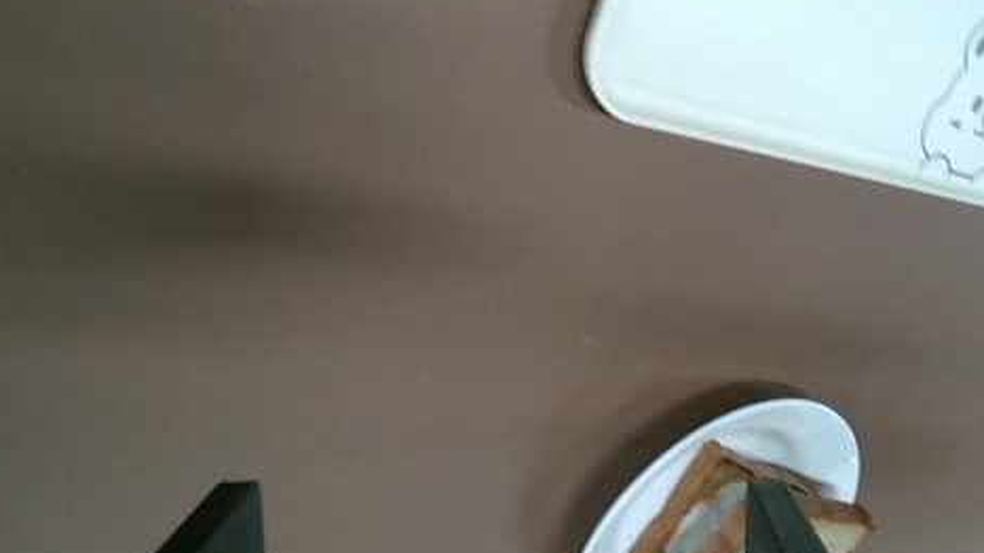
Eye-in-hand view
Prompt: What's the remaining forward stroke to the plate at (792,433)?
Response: 34.6 centimetres

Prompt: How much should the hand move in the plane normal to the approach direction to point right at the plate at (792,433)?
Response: 15.9 centimetres to the right / 12.4 centimetres down

